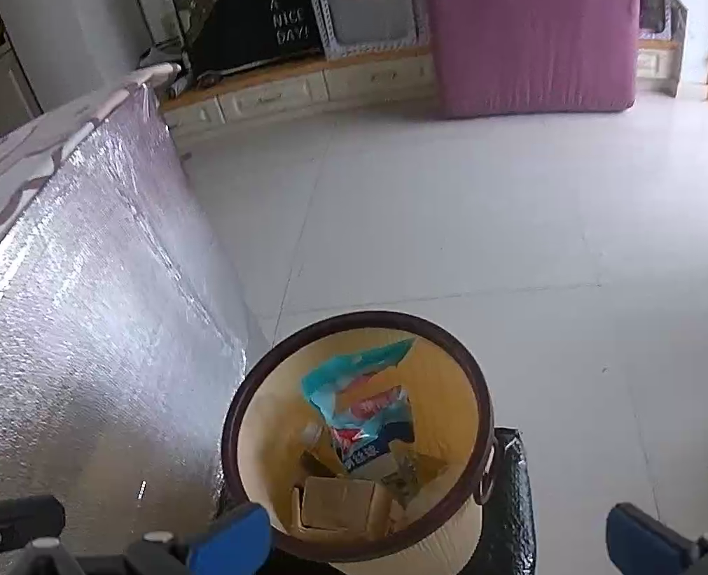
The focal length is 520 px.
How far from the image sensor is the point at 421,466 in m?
0.507

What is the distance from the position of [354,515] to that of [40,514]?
0.306 meters

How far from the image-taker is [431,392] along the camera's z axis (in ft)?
1.674

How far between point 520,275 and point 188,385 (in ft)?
2.870

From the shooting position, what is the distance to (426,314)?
1198mm

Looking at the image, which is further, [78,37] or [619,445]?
[78,37]

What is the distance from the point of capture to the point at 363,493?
428 millimetres

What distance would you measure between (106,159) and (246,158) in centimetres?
156.3

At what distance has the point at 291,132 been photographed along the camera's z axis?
209.0 centimetres

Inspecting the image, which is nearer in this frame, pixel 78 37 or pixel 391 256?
pixel 391 256

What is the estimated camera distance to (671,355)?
0.956 meters

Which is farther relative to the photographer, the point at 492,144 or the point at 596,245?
the point at 492,144

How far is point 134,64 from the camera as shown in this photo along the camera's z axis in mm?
2276

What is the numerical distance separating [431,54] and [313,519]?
1.695m

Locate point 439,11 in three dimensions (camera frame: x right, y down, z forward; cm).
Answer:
(24.4, -95.2, 159.0)

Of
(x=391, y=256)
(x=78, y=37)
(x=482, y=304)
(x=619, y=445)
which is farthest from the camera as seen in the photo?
(x=78, y=37)

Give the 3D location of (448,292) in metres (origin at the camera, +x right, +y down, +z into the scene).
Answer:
(0.224, 0.010, 1.236)

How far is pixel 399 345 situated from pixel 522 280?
78.2 cm

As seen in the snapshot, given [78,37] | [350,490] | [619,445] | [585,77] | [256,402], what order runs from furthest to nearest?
[78,37], [585,77], [619,445], [256,402], [350,490]

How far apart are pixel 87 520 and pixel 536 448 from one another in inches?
30.51

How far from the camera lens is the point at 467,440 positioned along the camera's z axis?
468 millimetres

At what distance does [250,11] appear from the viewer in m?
1.915

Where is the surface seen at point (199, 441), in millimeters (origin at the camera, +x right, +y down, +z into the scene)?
(-190, 175, 590)
